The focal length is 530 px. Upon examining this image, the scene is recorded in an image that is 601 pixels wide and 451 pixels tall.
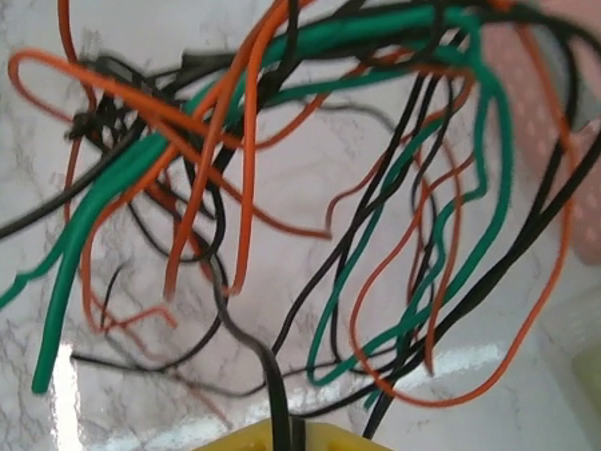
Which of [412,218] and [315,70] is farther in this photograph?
[315,70]

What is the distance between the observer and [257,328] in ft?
0.972

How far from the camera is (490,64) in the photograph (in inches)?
13.48

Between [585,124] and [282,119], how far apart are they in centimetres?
17.7

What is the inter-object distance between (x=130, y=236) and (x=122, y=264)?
0.018 m

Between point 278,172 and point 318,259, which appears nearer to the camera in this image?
point 318,259

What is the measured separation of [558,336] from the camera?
29.6 centimetres

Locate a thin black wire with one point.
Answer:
[274,388]

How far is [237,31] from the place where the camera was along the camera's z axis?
1.246 feet

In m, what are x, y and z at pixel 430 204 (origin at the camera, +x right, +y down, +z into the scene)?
(0.080, -0.013, 0.327)

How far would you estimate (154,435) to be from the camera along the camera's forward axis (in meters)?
0.273

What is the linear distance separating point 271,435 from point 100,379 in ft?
0.773

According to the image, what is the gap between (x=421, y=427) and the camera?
27.7cm

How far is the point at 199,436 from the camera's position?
0.896 feet

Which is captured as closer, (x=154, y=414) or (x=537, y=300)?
(x=154, y=414)

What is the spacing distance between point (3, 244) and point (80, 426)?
12.1cm

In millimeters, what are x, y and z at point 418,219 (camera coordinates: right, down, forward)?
(71, -3, 317)

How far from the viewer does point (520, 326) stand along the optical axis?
0.298 meters
